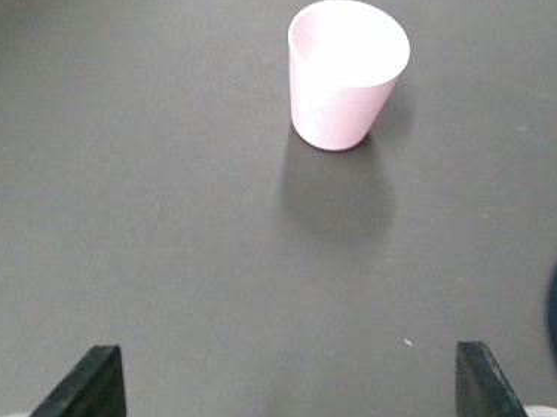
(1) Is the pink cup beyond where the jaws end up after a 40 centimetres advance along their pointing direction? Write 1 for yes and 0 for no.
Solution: 0
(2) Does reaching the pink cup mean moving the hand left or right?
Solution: Right.
